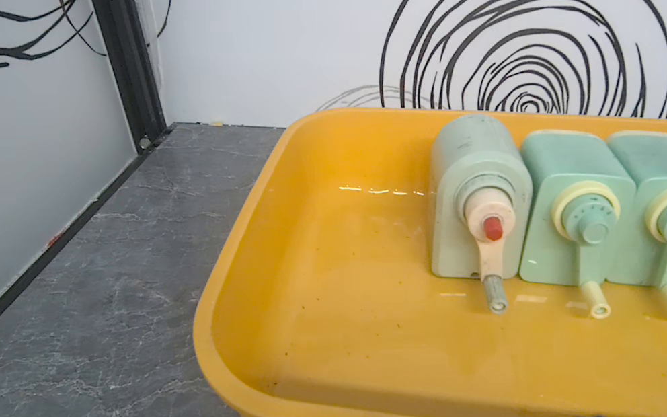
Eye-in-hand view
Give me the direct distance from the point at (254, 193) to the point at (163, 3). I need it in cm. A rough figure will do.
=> 33 centimetres
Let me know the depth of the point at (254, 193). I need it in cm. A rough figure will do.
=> 27 centimetres
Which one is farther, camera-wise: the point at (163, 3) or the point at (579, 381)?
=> The point at (163, 3)
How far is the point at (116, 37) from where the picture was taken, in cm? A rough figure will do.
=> 48 centimetres
